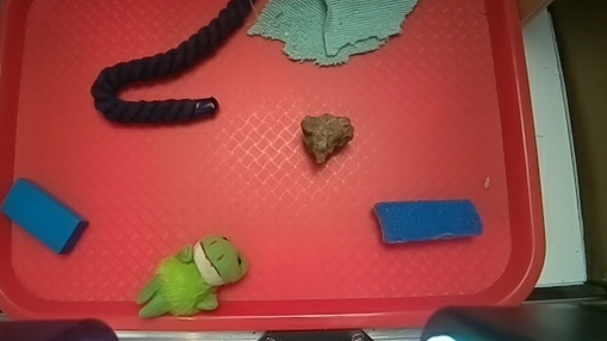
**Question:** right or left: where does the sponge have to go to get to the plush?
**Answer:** left

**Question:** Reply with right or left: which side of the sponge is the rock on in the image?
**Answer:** left

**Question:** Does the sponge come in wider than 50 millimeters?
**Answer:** no

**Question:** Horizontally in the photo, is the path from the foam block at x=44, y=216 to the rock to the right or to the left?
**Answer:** right

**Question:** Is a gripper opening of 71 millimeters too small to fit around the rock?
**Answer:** no

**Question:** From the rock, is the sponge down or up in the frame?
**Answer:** down

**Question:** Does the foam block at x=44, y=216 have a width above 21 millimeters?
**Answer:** yes

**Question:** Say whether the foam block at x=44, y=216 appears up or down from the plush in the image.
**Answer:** up

